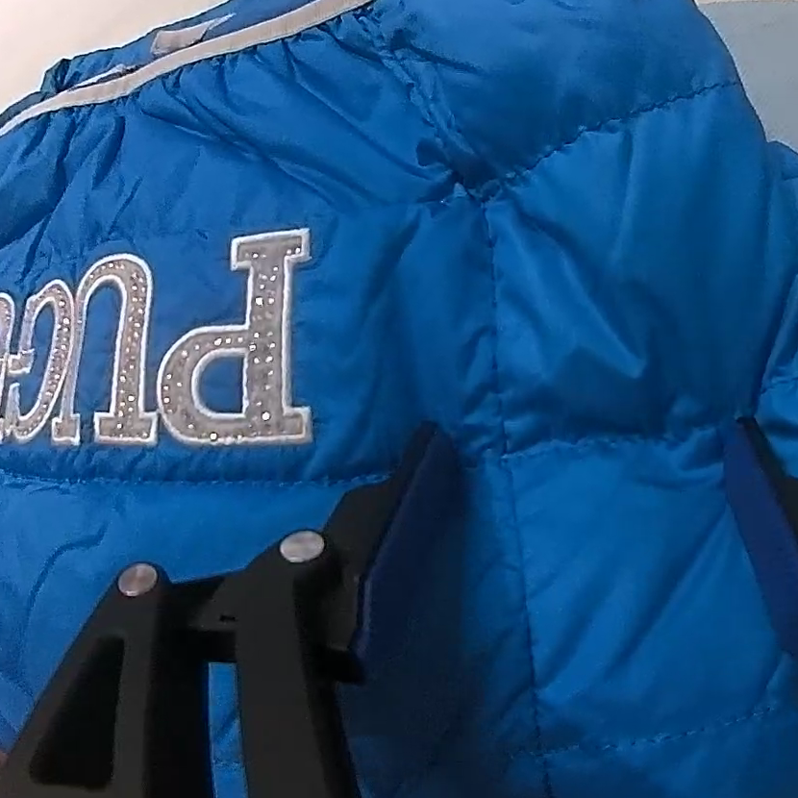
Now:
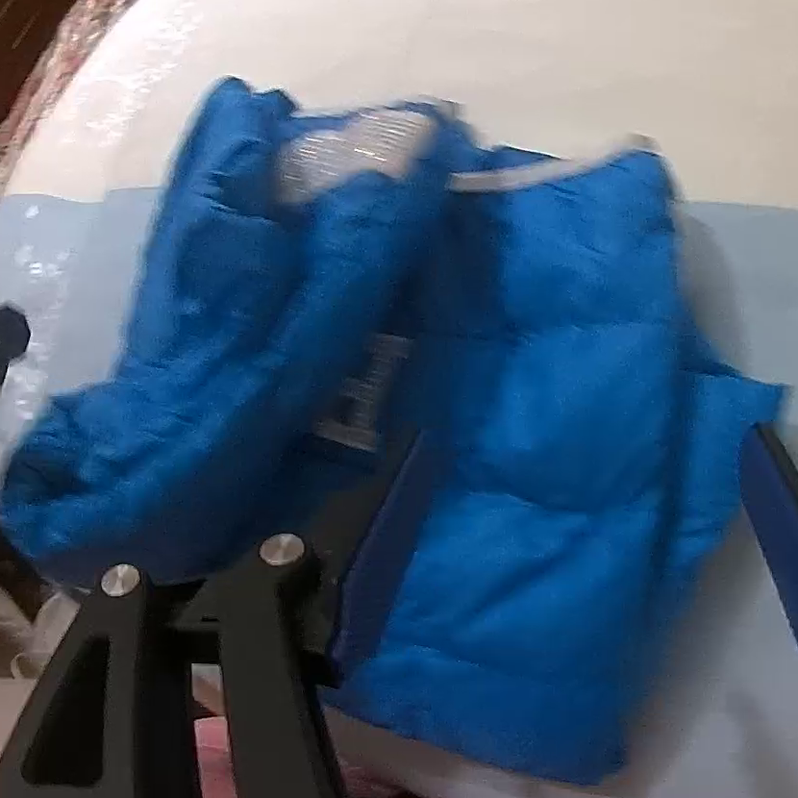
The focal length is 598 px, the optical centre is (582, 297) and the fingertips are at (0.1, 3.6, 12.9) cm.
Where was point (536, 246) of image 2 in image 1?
[477, 40]
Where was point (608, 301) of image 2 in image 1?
[635, 74]
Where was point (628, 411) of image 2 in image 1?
[738, 228]
